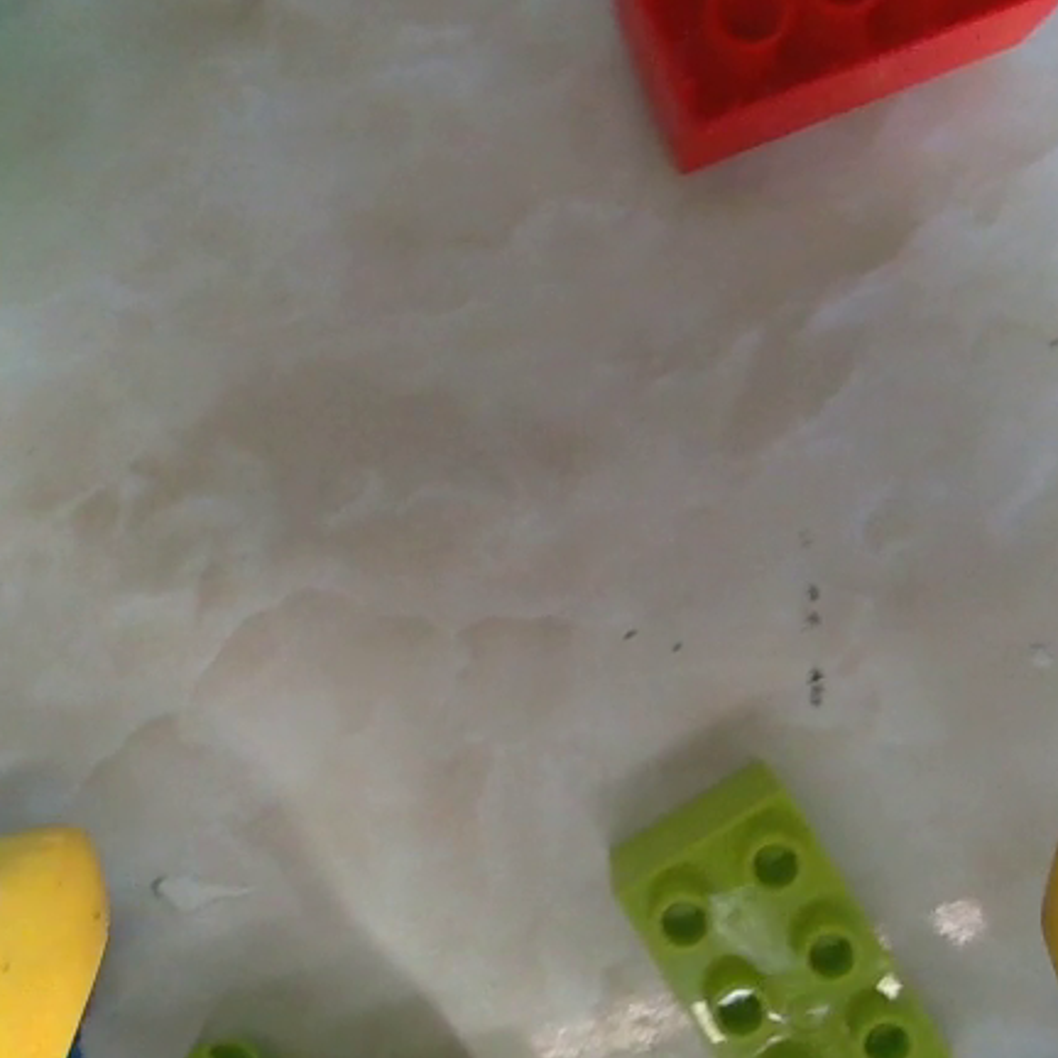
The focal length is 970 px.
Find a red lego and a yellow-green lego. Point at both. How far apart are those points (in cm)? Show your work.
Red lego: at (770, 25), depth ≈ 14.8 cm
Yellow-green lego: at (748, 919), depth ≈ 14.6 cm
Offset across the image ≈ 13.7 cm
Depth offset = 14.8 - 14.6 = 0.2 cm
Straight-line distance = √(offset across the image² + depth offset²) = √(13.7² + 0.2²) = 13.7 cm
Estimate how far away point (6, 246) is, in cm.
16.6
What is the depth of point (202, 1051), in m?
0.158
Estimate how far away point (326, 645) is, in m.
0.166
